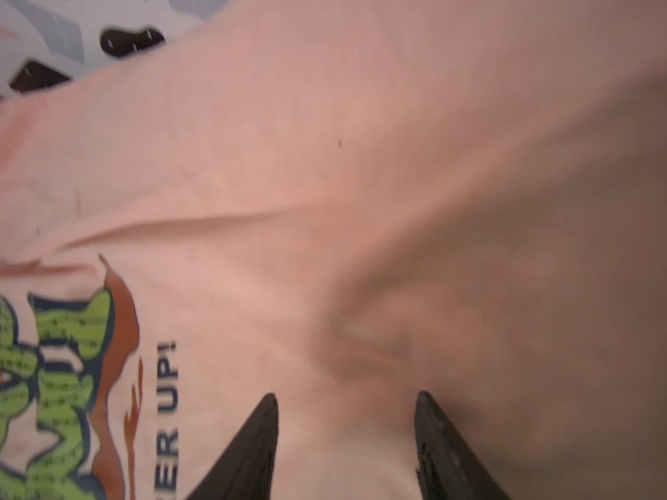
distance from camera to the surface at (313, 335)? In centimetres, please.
11.8cm
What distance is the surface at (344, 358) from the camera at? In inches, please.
4.4in
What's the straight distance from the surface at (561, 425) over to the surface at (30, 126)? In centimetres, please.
39.3cm
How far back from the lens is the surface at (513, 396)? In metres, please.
0.087m
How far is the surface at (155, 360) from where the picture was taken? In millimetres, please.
151mm
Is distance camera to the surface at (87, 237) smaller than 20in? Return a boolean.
True
